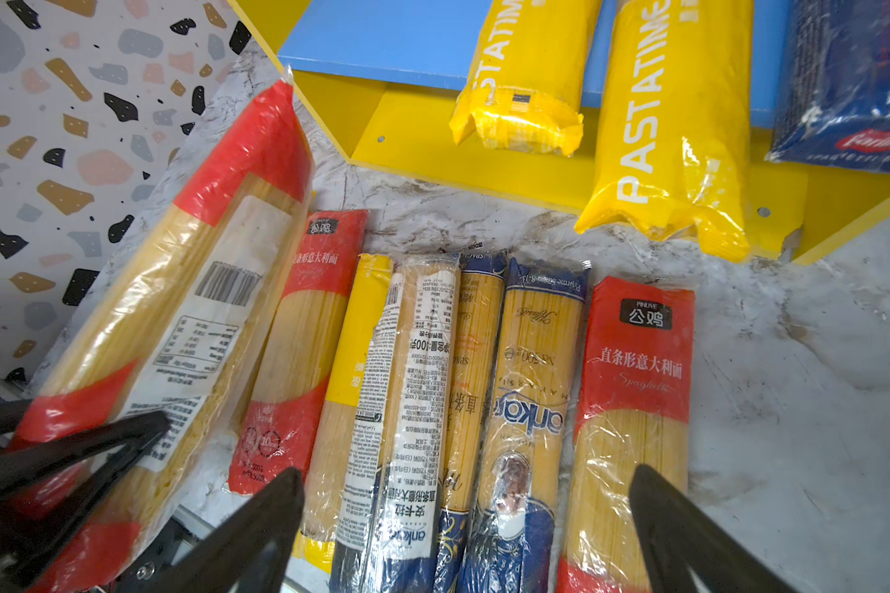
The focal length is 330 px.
Scanning the photo from its left edge to its right, does the centre come after or before the yellow pack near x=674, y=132?
A: after
B: before

B

With col = int(2 * x / width), which index would the yellow pack get, column 1 or column 0?
A: column 1
B: column 0

A

If this photo were printed mirror-reversed across a two-page spread, which page would the Barilla box near x=848, y=85 be on, left or right?
A: right
B: left

B

Tapping the Barilla box near x=848, y=85 on its left edge sends it which way, away from the centre or toward the centre of the image?
A: toward the centre
B: away from the centre

B

